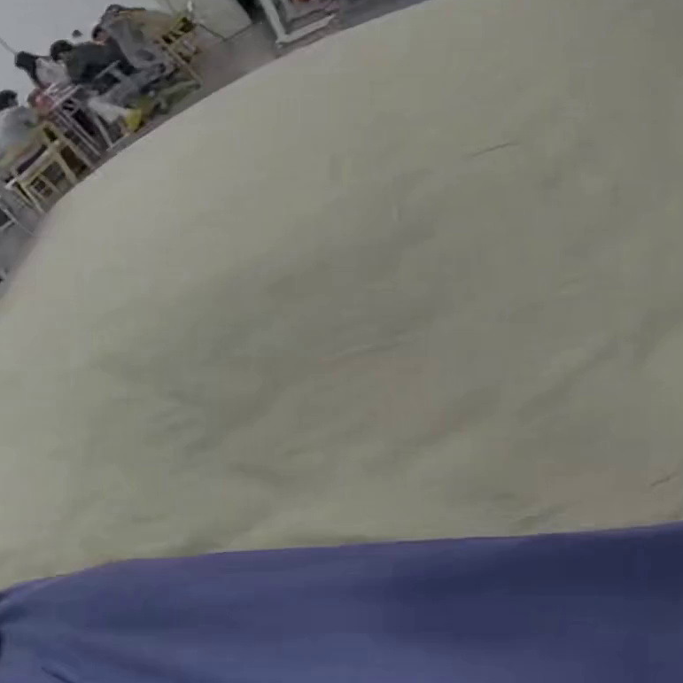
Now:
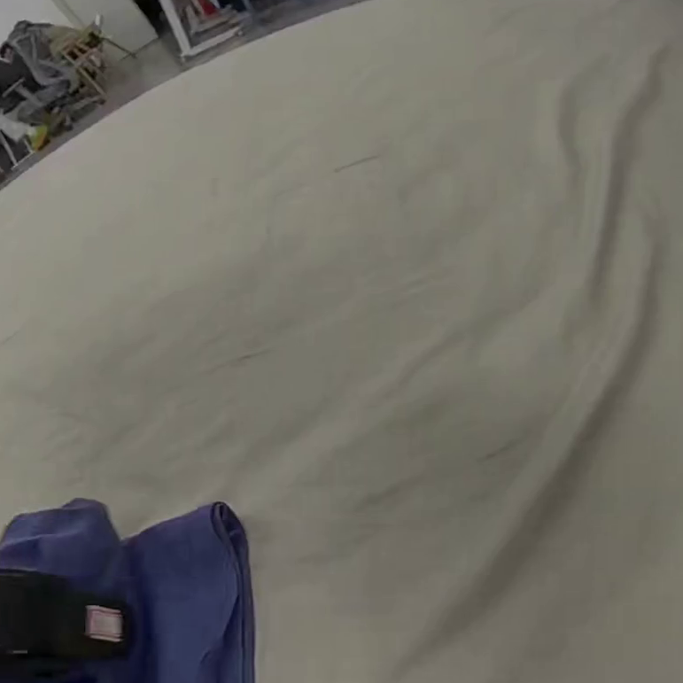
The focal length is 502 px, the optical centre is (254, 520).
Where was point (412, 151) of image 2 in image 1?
[549, 138]
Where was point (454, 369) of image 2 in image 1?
[617, 377]
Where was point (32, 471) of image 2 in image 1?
[134, 454]
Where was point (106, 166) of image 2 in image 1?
[212, 143]
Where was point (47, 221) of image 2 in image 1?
[150, 197]
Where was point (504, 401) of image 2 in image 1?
[672, 418]
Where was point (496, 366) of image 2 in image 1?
[662, 378]
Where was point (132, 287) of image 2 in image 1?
[248, 264]
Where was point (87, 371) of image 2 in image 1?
[198, 350]
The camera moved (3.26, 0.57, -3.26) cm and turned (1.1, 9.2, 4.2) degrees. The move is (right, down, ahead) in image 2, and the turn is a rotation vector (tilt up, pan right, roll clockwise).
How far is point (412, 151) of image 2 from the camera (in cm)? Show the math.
In image 1: (549, 138)
Lens distortion: too large to triangulate
Estimated depth ≈ 38.8 cm
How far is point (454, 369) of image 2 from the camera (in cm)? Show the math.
In image 1: (617, 377)
Lens distortion: too large to triangulate
Estimated depth ≈ 28.5 cm
